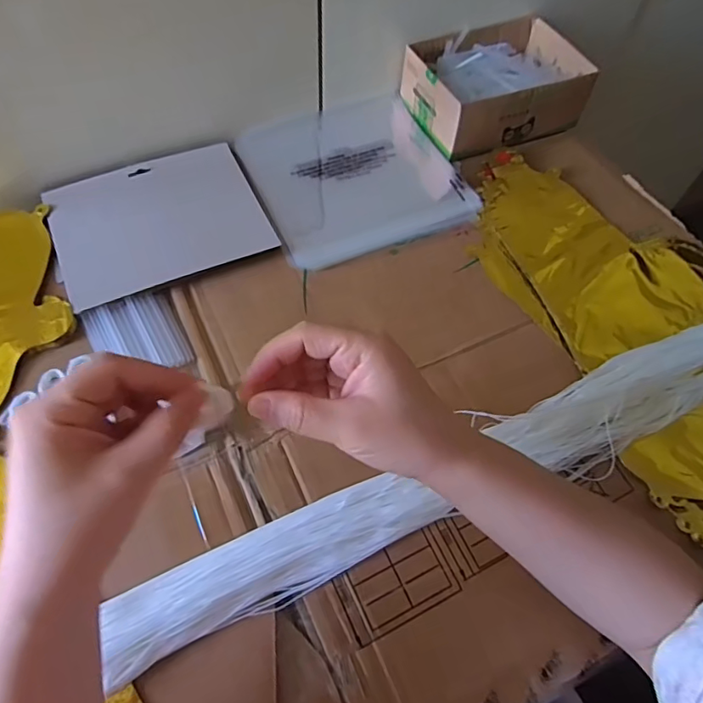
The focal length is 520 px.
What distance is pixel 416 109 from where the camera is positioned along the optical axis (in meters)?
0.62

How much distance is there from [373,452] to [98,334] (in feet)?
1.03

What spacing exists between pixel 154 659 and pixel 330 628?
0.377 ft

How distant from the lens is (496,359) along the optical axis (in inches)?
18.44

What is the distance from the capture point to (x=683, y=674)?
28.9 cm

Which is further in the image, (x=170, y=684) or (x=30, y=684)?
(x=170, y=684)

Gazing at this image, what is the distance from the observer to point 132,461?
218 millimetres

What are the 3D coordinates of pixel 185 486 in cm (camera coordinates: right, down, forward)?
(-12.7, 10.4, 39.8)

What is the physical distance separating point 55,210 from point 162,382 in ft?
1.26

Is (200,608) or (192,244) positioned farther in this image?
(192,244)

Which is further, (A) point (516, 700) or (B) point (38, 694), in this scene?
(A) point (516, 700)

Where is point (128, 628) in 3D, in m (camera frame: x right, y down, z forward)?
(-0.143, 0.178, 0.334)

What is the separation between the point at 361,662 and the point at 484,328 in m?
0.29

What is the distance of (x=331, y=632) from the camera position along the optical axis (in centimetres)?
35.9

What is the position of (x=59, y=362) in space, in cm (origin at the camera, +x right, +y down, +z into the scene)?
(-24.8, 1.0, 44.3)

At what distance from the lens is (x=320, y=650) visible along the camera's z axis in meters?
0.36

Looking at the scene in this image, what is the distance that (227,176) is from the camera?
54.3 cm

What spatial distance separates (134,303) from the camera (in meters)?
0.48

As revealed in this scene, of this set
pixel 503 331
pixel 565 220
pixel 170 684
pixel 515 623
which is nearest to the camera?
pixel 170 684

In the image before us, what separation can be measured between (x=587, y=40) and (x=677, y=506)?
0.69 metres

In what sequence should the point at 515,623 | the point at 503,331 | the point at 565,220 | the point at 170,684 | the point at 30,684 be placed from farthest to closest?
the point at 565,220, the point at 503,331, the point at 515,623, the point at 170,684, the point at 30,684

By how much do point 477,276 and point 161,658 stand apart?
414mm

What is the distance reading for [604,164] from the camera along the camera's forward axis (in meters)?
0.61
